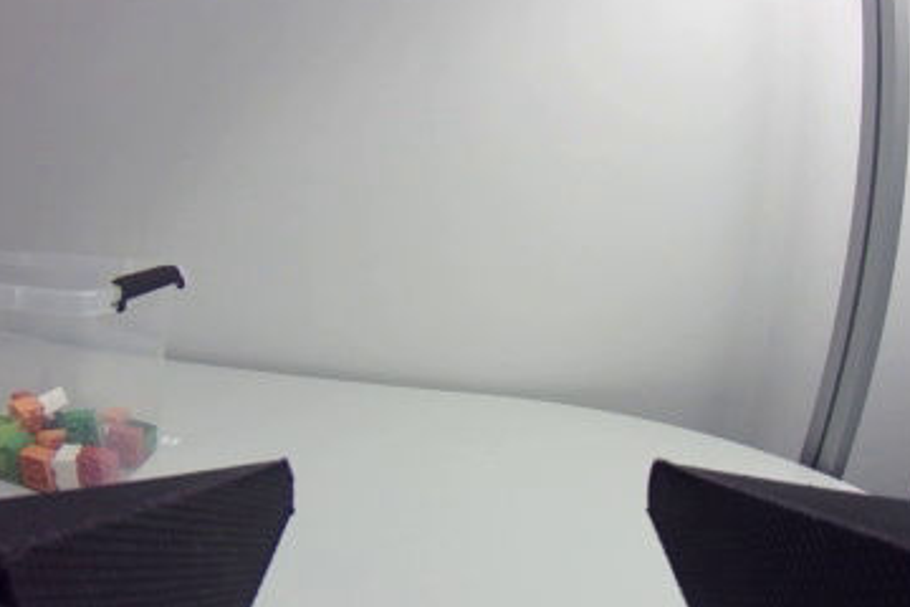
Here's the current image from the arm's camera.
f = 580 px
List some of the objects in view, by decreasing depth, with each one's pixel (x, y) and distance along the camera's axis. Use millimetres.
red block: [127, 441], 418 mm
red block: [94, 464], 365 mm
white cube: [64, 464], 360 mm
green cube: [82, 426], 354 mm
orange cube: [26, 410], 346 mm

